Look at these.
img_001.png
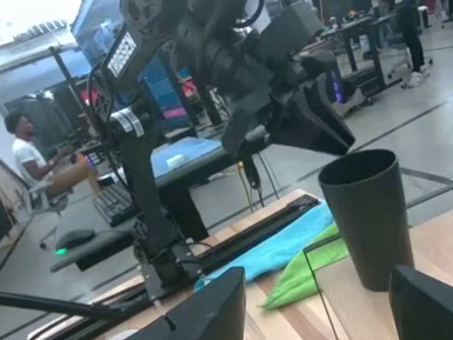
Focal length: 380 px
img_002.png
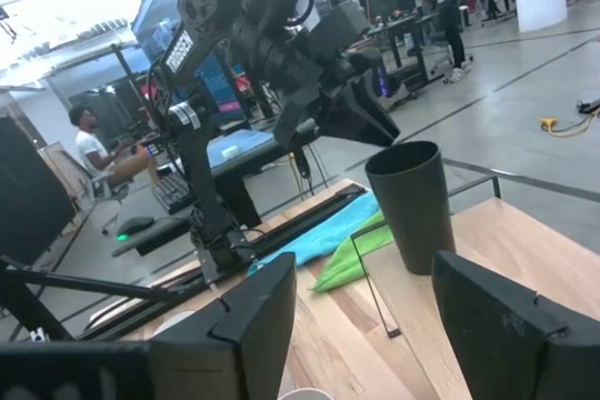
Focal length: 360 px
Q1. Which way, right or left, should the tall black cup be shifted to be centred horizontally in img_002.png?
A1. left

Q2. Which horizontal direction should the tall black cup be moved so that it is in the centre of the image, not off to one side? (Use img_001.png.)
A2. left

